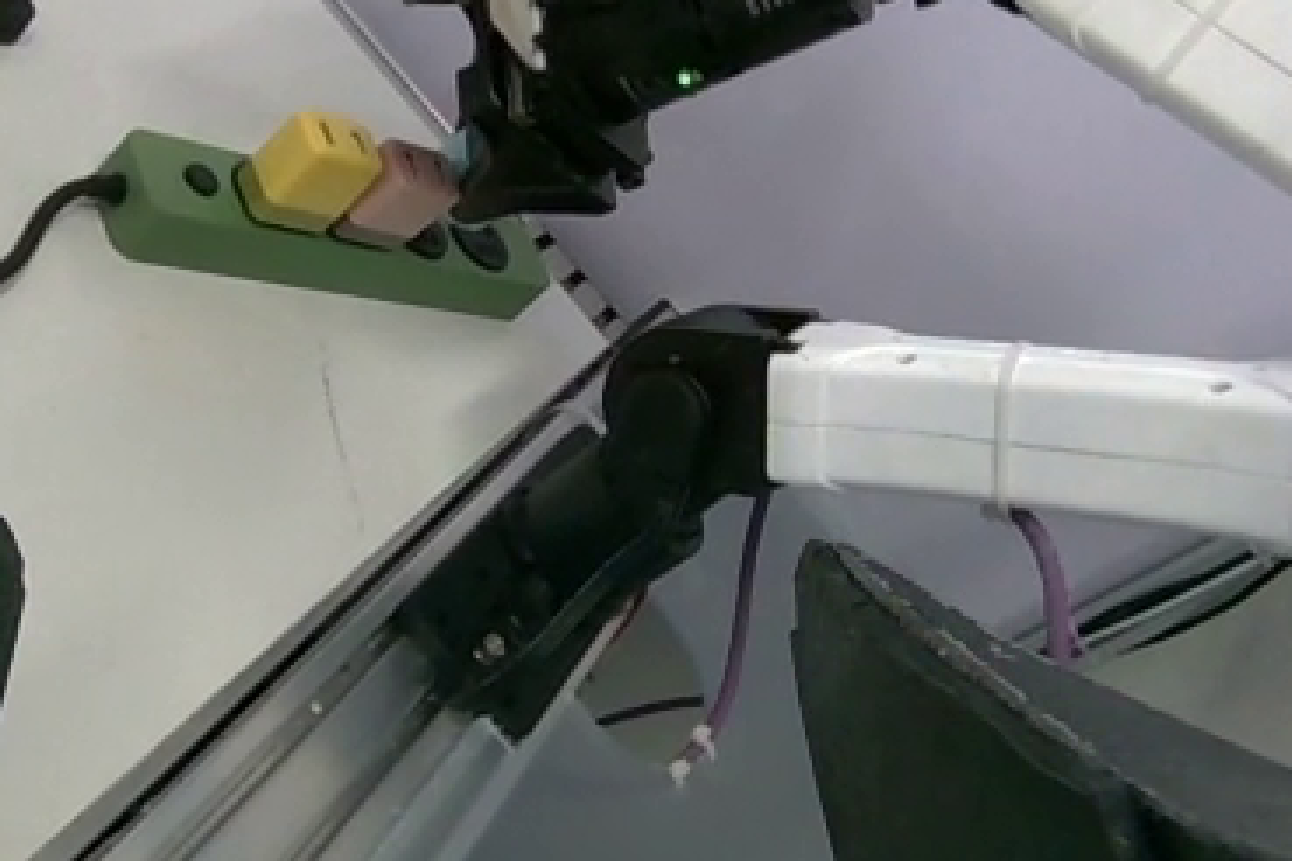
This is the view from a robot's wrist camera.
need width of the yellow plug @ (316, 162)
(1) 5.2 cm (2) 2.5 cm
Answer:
(1)
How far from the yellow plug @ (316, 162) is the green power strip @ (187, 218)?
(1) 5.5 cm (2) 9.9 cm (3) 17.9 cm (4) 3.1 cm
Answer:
(1)
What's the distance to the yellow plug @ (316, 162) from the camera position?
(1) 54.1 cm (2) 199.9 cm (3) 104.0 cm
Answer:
(1)
